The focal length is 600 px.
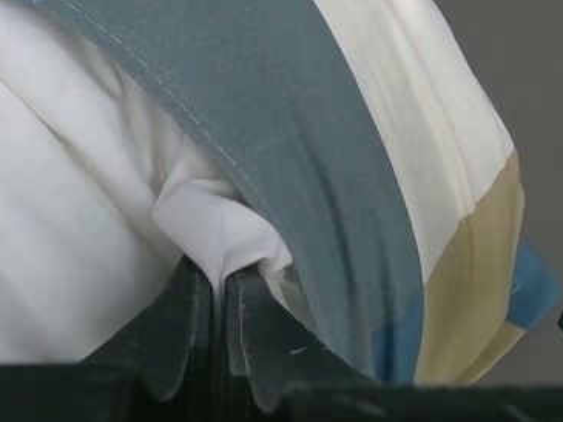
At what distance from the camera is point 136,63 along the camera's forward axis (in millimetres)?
124

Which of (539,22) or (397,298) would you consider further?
(539,22)

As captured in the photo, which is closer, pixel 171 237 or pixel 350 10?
pixel 171 237

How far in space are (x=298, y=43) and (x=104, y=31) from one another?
49 mm

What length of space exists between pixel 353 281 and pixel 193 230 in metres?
0.042

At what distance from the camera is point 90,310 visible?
0.128 metres

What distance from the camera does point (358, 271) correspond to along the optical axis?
0.145m

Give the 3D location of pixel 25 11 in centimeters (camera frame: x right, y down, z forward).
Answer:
(-5.9, -4.6, 13.3)

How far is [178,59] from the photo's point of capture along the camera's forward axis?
12.9 centimetres

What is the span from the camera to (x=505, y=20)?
1.638 feet

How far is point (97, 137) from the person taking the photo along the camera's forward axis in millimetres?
132

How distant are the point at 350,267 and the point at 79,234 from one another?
62mm

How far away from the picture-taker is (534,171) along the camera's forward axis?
0.466m

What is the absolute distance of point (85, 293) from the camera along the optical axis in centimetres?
12.8

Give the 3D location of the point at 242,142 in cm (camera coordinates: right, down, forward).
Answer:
(-0.9, -1.5, 13.0)

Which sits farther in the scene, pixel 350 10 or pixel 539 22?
pixel 539 22

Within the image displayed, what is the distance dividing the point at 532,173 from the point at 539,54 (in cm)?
10.3

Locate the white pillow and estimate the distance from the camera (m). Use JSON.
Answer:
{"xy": [8, 199], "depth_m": 0.122}
